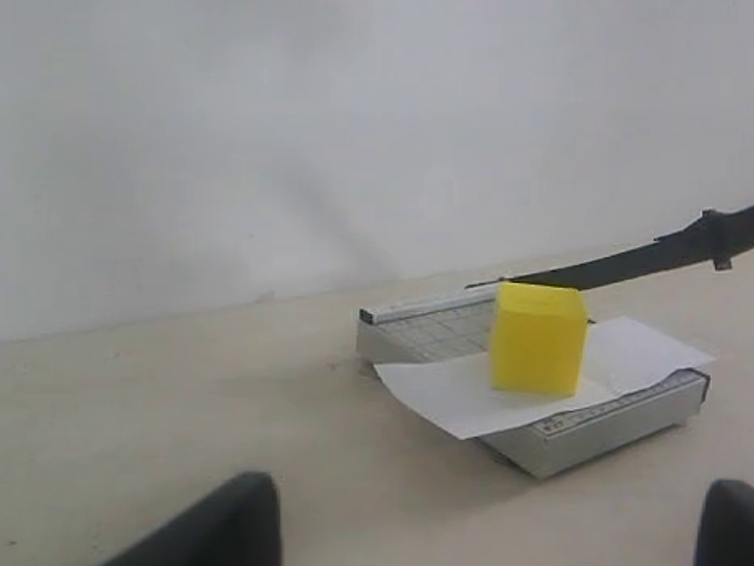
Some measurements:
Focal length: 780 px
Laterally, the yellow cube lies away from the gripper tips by 1.5 in right.
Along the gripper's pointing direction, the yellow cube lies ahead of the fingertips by 15.9 in.
